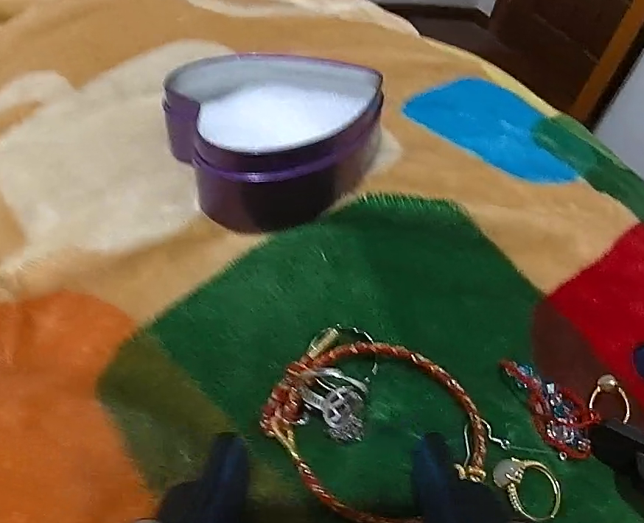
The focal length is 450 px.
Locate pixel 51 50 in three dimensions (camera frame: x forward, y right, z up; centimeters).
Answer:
(23.2, -17.2, 14.4)

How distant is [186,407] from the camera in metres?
0.12

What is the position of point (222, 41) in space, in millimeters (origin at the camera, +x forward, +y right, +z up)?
(267, -64, 145)

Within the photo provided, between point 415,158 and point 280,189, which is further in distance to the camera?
point 415,158

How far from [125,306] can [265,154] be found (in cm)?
7.0

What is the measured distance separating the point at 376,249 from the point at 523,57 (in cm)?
211.1

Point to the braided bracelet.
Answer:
(447, 387)

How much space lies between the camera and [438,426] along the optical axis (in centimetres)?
12.8

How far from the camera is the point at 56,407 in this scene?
104 mm

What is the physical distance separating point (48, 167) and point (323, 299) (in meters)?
0.15

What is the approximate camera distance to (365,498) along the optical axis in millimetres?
112

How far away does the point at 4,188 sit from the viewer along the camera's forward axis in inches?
6.86

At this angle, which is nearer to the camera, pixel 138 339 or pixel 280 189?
pixel 138 339

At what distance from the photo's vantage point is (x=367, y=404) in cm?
13.1

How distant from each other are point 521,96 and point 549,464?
0.26 m

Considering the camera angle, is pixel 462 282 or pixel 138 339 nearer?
pixel 138 339

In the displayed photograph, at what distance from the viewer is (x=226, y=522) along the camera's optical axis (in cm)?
8.4

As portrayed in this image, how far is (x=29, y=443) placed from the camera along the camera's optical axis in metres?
0.09
